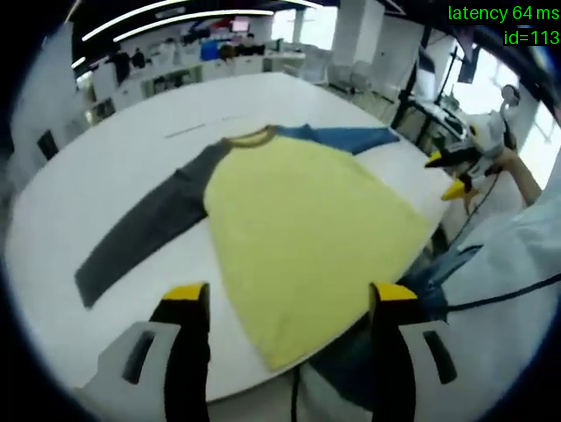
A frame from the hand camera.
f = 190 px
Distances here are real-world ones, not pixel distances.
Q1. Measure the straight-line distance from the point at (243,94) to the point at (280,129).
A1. 364 mm

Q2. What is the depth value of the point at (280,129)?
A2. 459 mm

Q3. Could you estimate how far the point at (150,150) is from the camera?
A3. 377 mm

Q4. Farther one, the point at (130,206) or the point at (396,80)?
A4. the point at (396,80)

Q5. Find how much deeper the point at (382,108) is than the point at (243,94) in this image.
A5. 2599 mm

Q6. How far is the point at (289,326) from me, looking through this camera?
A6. 188 mm

